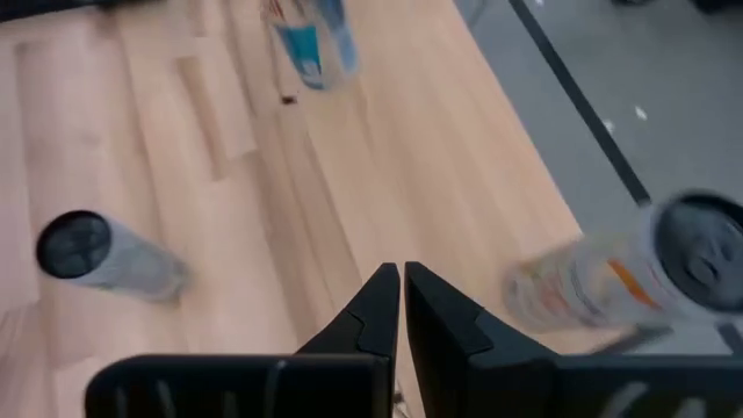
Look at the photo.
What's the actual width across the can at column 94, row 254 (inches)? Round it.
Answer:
2 inches
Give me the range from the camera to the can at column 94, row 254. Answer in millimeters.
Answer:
283 millimeters
